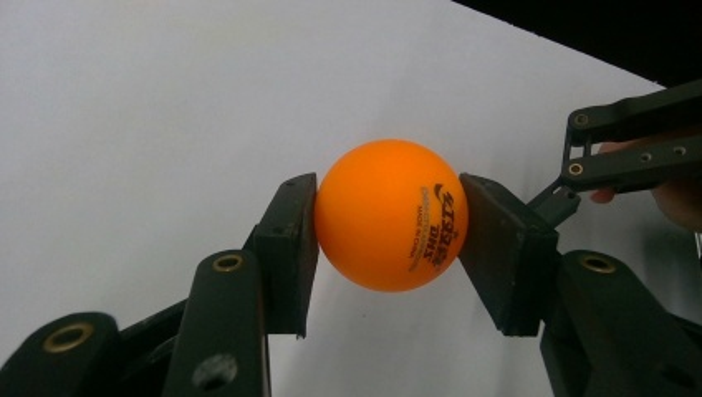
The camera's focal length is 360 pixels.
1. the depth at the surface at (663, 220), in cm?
approx. 22.7cm
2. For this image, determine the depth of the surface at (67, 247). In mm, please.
approx. 158mm
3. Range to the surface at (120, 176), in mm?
approx. 178mm
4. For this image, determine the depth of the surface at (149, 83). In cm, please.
approx. 20.7cm
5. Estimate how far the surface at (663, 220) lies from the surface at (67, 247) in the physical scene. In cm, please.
approx. 33.2cm
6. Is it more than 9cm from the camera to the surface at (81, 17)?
yes
